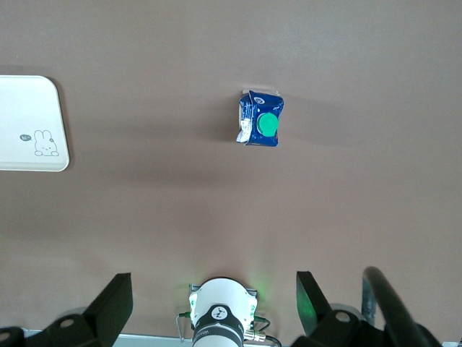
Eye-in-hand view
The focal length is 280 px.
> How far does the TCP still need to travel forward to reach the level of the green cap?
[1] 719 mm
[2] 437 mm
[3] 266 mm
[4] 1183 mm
[3] 266 mm
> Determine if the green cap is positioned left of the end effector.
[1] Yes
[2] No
[2] No
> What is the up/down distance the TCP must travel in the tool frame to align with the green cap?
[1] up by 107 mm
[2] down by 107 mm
[1] up by 107 mm
